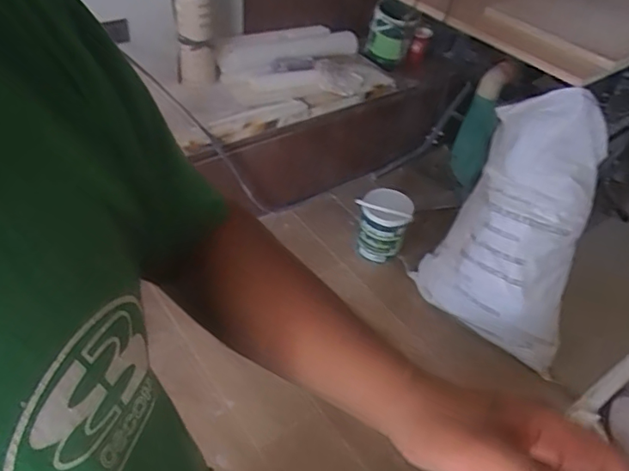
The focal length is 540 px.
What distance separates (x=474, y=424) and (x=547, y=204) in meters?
1.303

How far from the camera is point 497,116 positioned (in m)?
1.566

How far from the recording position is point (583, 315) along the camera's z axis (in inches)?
75.29

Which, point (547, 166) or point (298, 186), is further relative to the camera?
point (298, 186)

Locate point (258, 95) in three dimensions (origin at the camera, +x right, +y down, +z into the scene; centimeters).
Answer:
(-18.7, -46.5, 179.9)

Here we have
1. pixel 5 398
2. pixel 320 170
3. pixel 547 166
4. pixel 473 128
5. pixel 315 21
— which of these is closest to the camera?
pixel 5 398

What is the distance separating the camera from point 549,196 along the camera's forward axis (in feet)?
4.846

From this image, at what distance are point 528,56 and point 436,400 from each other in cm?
112.9

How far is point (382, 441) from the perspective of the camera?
1.355 m

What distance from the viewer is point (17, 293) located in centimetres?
20.5

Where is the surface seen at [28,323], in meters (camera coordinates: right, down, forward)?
(-0.109, 0.034, 0.206)

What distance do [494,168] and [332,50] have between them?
2.764 feet

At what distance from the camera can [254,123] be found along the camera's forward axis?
172.7 cm

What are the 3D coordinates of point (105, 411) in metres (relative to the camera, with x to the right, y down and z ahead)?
(-0.091, 0.076, 0.234)

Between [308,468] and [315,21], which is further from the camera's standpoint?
[315,21]

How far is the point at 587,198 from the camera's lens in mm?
1544

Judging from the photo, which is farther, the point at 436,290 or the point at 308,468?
the point at 436,290

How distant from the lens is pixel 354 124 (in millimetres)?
1934

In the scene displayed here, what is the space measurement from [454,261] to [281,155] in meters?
0.741

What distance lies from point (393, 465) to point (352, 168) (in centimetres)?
101.7

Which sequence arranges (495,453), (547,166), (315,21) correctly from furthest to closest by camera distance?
(315,21) > (547,166) > (495,453)

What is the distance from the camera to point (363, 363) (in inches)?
14.01

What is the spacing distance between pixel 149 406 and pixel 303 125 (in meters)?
1.598
